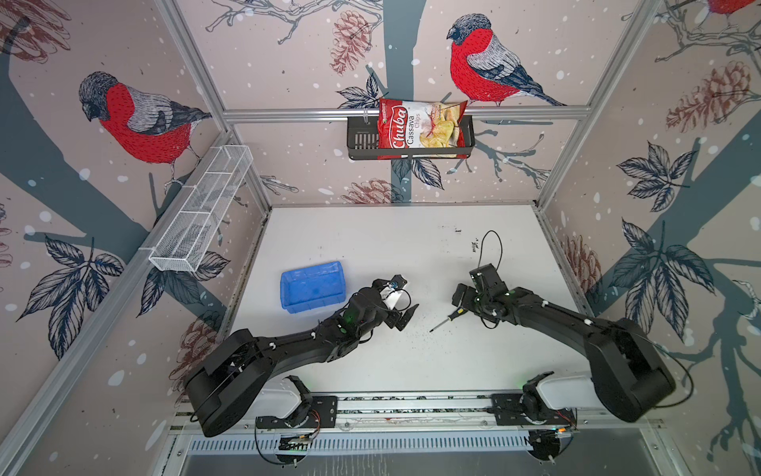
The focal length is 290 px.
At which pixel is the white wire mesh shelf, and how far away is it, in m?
(187, 239), 0.726 m
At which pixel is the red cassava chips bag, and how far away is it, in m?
(402, 123), 0.890 m
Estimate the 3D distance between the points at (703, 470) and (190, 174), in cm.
149.0
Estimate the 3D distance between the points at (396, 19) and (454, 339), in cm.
92.8
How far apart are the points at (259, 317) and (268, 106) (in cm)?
69.4
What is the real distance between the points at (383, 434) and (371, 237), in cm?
61.8
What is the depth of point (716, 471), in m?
0.61
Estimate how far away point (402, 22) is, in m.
0.79
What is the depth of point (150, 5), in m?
0.69
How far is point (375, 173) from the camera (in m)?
1.16
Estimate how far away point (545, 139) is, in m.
1.05
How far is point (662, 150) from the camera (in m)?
0.70
